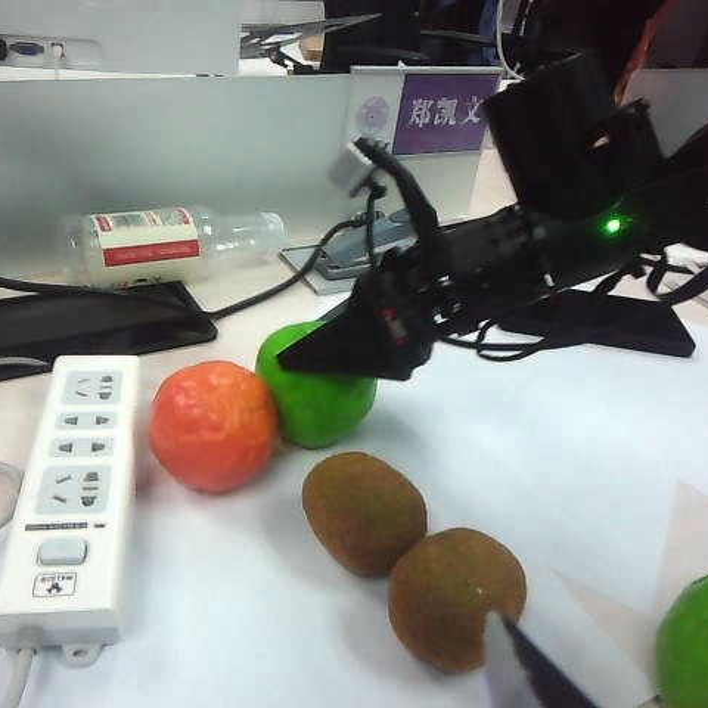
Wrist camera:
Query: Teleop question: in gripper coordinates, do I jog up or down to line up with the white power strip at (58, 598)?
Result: down
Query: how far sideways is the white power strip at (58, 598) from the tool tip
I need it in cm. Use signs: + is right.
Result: -9.4
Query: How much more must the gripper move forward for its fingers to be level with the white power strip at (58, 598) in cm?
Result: 14.1
